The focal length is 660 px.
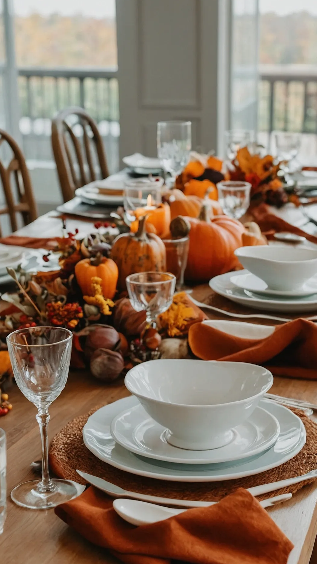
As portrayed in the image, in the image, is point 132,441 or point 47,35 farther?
point 47,35

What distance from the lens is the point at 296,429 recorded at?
2.25ft

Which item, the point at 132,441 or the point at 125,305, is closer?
the point at 132,441

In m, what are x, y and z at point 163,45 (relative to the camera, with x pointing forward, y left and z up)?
(3.60, -0.03, 1.29)

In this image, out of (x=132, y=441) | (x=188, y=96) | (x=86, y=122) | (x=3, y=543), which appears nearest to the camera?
(x=3, y=543)

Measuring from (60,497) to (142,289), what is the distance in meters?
0.37

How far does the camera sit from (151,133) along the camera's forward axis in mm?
3795

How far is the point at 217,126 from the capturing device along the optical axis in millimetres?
3661

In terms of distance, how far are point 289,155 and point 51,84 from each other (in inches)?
154

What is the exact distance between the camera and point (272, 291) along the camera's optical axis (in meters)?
1.14

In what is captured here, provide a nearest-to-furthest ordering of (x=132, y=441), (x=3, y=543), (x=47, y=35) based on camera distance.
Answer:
(x=3, y=543) < (x=132, y=441) < (x=47, y=35)

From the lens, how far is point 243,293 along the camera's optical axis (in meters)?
1.17

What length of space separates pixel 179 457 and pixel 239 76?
3.57 metres

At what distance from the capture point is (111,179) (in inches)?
88.6

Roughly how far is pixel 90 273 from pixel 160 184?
0.56 meters

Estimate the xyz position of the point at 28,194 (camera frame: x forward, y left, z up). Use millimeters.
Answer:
(2289, 454, 306)

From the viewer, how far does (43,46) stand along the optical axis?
5.51 metres

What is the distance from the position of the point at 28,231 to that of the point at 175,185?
481mm

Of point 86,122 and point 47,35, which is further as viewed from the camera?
point 47,35

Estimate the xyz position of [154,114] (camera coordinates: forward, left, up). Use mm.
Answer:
(3760, 21, 954)

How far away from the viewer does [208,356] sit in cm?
93

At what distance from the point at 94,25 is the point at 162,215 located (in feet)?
14.5

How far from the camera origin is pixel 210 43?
3520 millimetres
